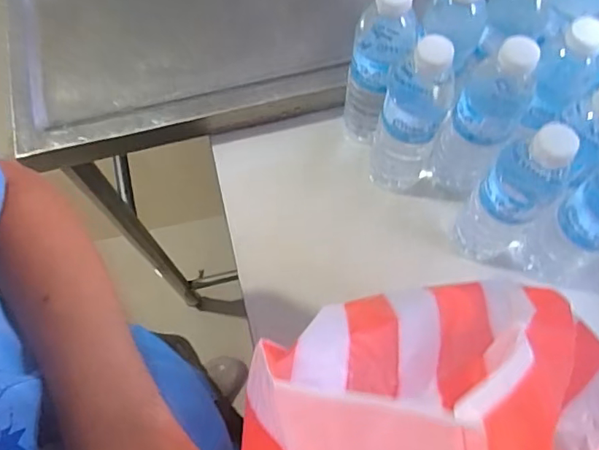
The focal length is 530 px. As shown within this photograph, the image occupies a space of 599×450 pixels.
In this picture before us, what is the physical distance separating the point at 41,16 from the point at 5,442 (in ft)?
2.04

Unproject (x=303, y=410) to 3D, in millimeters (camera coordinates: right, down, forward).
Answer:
(1, 57, 161)

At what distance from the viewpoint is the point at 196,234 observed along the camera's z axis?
150.0 centimetres

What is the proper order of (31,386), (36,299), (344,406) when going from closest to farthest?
(344,406), (31,386), (36,299)

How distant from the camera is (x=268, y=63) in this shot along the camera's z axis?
2.108 ft

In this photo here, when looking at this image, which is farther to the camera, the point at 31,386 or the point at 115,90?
the point at 115,90

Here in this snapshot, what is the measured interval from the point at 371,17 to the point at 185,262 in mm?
1111

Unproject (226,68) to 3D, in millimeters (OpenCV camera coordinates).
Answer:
(-89, -191, 640)

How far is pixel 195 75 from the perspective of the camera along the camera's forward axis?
631 mm

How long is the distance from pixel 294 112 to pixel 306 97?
0.085ft

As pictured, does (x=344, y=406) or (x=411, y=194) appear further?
(x=411, y=194)

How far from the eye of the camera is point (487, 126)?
49.0cm

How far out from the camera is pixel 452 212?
598 mm

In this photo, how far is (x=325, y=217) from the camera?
635 millimetres

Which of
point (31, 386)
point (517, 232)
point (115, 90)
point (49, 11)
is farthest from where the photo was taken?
point (49, 11)

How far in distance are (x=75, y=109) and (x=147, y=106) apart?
3.43 inches

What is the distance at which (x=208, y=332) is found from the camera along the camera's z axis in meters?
1.41

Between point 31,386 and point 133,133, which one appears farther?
point 133,133

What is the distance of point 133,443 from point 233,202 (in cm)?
41.1

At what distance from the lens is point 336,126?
64.7 cm

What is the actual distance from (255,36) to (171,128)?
0.17 metres

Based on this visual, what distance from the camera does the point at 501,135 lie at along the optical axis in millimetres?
493

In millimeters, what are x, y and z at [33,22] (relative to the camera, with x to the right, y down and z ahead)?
(-347, -264, 686)
